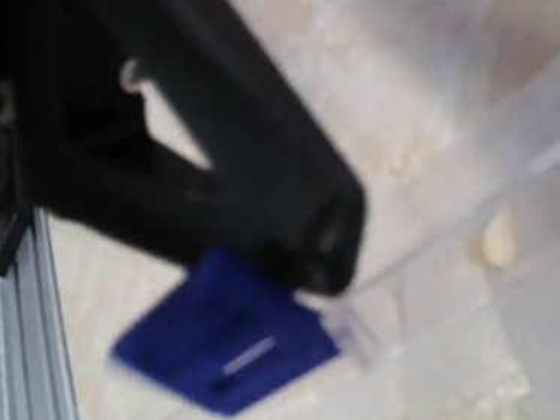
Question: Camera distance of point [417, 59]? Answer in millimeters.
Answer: 186 millimeters

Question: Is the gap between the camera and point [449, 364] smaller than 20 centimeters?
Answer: yep

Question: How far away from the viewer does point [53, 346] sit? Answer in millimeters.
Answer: 355 millimeters

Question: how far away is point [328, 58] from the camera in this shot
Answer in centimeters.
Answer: 22.0 centimeters

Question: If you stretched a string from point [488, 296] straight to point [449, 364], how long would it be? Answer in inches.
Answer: 0.6 inches

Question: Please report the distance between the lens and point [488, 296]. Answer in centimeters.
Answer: 14.0 centimeters

